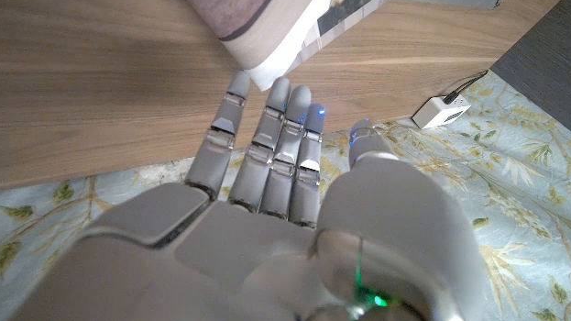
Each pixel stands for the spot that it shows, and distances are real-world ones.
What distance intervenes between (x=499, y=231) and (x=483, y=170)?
0.21 meters

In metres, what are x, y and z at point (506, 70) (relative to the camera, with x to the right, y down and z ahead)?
(1.433, -0.539, 1.296)

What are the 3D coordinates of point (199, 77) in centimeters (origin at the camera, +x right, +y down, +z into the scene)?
(-11.1, -9.8, 27.0)

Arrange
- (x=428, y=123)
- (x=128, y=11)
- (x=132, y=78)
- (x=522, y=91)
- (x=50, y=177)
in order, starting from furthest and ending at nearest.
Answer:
(x=522, y=91) > (x=428, y=123) > (x=50, y=177) > (x=132, y=78) > (x=128, y=11)

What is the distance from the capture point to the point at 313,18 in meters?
0.23

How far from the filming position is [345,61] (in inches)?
13.32

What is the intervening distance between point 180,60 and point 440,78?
1.813 ft

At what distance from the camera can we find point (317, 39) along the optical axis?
25.5 cm

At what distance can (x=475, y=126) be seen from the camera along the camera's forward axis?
60.5 centimetres

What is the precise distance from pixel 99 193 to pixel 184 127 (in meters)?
0.17

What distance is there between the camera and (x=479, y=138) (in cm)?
59.1

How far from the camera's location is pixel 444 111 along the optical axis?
537 millimetres

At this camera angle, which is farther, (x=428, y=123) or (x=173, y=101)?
(x=428, y=123)

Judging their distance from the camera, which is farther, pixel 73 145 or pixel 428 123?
pixel 428 123

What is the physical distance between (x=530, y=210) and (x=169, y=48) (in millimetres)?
654

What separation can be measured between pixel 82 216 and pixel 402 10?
54.8cm

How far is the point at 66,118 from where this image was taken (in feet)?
0.83

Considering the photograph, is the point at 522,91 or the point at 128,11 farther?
the point at 522,91

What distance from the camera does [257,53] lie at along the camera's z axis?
0.22 meters

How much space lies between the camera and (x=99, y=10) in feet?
0.62

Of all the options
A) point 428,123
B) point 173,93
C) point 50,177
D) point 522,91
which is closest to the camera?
point 173,93

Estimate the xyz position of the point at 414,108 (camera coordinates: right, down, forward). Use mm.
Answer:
(360, -132, 560)

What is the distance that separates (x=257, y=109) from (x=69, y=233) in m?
0.32
